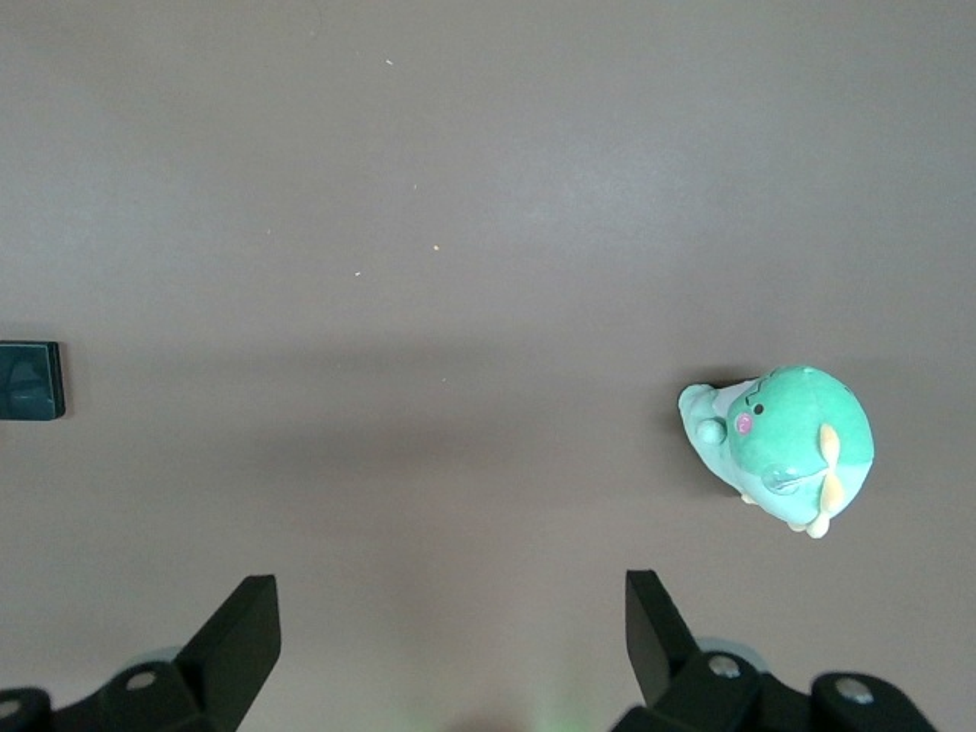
1. is the plush toy @ x=784, y=435 left of the jaws
Nope.
2. How far must I push the gripper forward so the fingertips line up with the plush toy @ x=784, y=435 (metres)? Just the number.
0.269
